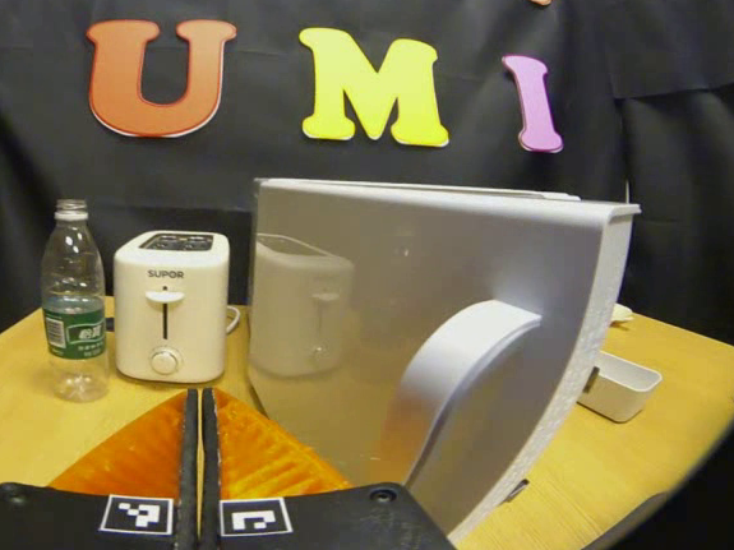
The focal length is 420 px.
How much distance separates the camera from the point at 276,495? The depth of the point at 276,495 is 9.0 centimetres.
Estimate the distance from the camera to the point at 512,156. The point at 512,156 has a depth from the camera of 90.8 centimetres.
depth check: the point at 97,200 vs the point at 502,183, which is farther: Of the two, the point at 97,200 and the point at 502,183, the farther is the point at 502,183.
